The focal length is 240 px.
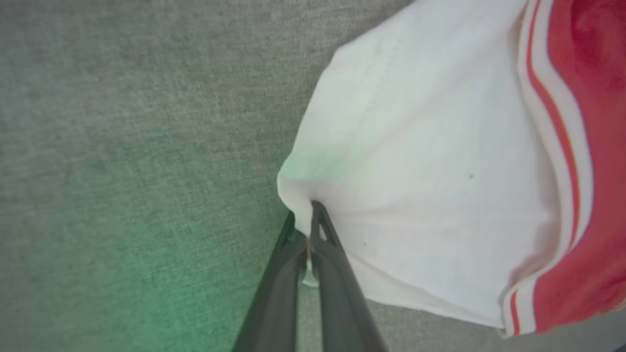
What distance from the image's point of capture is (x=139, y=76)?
7.1 cm

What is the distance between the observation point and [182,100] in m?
0.07

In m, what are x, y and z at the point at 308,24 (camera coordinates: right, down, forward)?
(-0.001, -0.045, 0.075)

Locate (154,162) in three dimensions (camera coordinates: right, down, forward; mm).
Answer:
(-50, -2, 75)

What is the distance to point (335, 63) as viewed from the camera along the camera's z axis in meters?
0.08

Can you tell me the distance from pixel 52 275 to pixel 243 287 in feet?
0.21

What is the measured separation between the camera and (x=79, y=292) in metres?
0.08

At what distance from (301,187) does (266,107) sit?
0.03 m

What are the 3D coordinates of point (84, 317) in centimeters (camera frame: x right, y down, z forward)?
(-8.2, 5.3, 8.1)

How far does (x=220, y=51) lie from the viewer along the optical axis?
7.3cm

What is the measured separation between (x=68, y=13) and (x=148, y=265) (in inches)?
3.24

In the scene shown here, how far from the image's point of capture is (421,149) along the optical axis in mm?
91

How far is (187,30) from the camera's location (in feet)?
0.23

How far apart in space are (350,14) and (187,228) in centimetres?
8.8

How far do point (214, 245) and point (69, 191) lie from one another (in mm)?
48

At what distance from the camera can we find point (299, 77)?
0.08 metres

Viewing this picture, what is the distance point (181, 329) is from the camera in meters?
0.09

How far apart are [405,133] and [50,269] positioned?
5.24 inches
